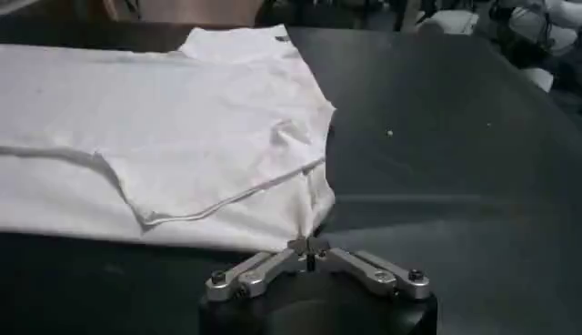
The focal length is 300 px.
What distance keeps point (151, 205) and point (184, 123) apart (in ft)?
0.413

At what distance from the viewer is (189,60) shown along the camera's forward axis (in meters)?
0.457

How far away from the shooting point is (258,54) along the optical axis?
479 mm

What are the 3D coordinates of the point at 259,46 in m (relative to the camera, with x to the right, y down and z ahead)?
(-0.057, -0.210, 0.500)

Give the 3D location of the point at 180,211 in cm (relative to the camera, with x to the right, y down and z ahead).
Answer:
(-9.0, 3.2, 23.8)

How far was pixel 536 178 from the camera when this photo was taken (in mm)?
295

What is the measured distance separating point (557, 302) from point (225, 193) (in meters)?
0.256

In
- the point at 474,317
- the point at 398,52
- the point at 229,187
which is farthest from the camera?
the point at 398,52

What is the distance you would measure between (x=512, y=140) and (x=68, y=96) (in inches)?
21.74

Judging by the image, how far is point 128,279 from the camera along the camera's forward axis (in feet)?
0.695

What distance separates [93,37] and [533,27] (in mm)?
1711

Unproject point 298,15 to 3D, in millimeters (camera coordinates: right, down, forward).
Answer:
(27, -785, 1490)

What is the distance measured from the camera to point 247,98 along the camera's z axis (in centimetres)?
37.5

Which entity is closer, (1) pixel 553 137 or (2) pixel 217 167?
(2) pixel 217 167

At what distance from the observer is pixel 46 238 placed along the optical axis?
236 millimetres

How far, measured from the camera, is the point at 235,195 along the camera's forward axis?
249 mm

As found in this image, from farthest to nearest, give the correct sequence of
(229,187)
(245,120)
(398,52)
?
1. (398,52)
2. (245,120)
3. (229,187)

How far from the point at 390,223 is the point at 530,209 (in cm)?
13.3

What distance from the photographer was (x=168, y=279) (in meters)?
0.212

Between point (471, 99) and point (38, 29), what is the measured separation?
79.6 cm

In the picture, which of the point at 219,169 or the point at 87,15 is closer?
the point at 219,169

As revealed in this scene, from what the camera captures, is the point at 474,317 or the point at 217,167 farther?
the point at 217,167

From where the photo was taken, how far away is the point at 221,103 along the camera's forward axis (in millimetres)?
368
